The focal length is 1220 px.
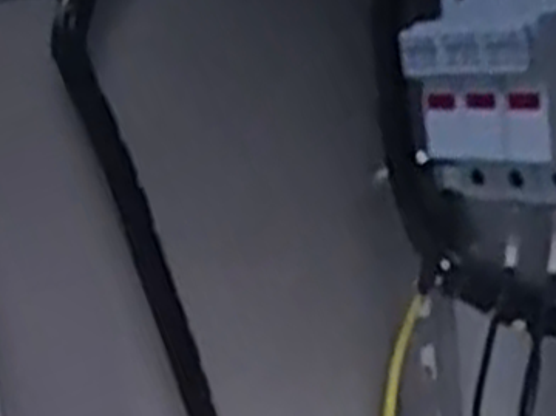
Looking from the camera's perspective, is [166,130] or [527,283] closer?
[527,283]

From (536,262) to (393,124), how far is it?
0.092 m

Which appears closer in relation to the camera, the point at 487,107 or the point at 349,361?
the point at 487,107

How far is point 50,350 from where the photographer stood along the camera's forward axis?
18.48 inches

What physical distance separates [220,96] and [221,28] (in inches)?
1.16

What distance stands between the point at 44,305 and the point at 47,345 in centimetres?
2.5

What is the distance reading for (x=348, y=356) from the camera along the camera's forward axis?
566mm

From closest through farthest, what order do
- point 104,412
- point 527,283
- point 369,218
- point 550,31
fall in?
1. point 550,31
2. point 527,283
3. point 104,412
4. point 369,218

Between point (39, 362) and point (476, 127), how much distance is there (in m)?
0.193

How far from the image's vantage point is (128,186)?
41.0cm

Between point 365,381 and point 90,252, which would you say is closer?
point 90,252

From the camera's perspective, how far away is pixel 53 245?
431 mm

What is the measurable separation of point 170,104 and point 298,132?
0.070 meters

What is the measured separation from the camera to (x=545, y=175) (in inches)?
15.72

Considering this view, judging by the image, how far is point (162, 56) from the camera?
489 mm

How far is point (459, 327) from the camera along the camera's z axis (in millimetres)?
513

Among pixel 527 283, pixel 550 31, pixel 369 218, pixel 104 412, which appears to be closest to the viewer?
pixel 550 31

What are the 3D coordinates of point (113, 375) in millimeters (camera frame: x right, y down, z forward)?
(-66, 67, 484)

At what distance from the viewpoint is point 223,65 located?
0.519 m

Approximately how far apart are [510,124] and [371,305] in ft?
0.631

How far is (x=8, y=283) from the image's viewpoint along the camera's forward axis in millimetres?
435

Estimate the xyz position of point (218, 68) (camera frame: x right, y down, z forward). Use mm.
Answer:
(-25, -58, 517)

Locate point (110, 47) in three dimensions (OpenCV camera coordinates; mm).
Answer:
(-62, -59, 454)
